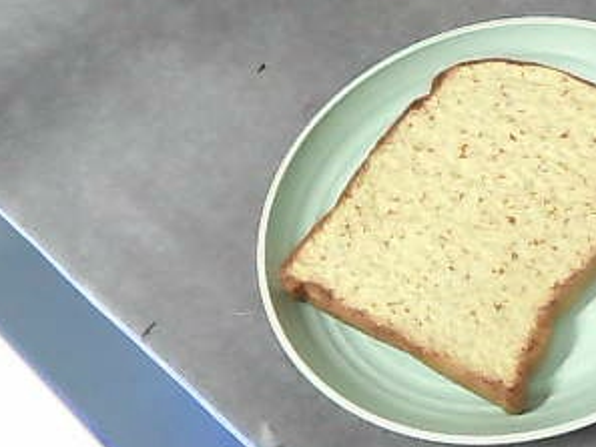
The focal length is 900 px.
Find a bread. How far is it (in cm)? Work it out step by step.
Pixel: (486, 207)
Edge pixels: (374, 149), (594, 275)
Size in pixels = √((594 - 374)² + (275 - 149)²) = 254 px
Real size ≈ 10.9 cm
Distance from the camera = focal length × real size / size in pixels = 900 × 10.9 / 254 = 38.6 cm
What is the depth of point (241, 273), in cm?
43.3
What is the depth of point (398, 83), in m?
0.42
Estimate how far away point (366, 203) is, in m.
0.39
